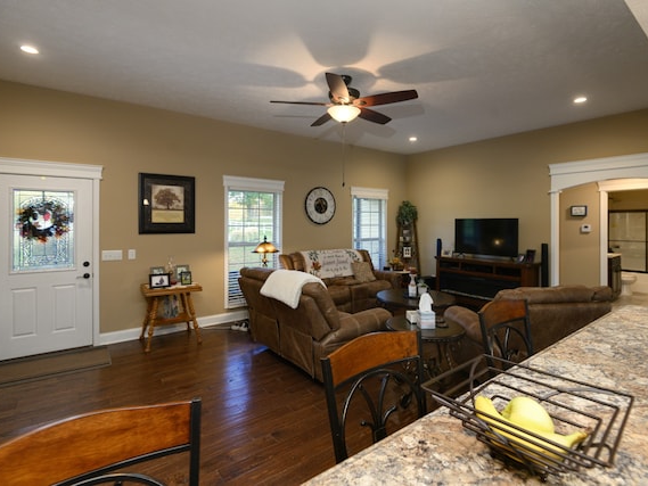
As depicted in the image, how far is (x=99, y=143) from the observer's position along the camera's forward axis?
4.39m

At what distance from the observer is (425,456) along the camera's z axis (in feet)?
2.48

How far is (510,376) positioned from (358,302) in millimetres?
4539

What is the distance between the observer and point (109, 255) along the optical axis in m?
4.48

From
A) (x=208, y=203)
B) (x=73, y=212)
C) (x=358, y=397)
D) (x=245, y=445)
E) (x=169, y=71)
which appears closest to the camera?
(x=245, y=445)

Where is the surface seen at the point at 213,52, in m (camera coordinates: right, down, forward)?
(-1.00, -1.73, 3.23)

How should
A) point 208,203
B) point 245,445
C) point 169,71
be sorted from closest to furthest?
point 245,445, point 169,71, point 208,203

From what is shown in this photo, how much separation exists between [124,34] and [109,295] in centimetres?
303

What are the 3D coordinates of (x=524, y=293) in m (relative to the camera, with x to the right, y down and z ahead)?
(1.78, 0.45, 3.10)

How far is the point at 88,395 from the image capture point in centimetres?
313

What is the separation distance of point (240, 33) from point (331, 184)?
3.80 m

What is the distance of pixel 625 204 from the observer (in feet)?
29.7

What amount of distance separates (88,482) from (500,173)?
6716mm

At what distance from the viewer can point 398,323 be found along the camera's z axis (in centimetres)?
325

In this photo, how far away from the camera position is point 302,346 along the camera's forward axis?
133 inches

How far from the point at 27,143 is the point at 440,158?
255 inches

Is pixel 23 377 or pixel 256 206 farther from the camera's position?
pixel 256 206

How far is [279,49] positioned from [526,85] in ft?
9.11

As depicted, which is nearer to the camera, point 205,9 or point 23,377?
point 205,9

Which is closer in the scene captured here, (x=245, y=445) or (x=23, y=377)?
(x=245, y=445)

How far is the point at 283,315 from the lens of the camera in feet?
11.7

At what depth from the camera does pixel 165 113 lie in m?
4.83

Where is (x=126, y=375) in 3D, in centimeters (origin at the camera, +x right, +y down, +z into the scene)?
(-195, 131, 353)
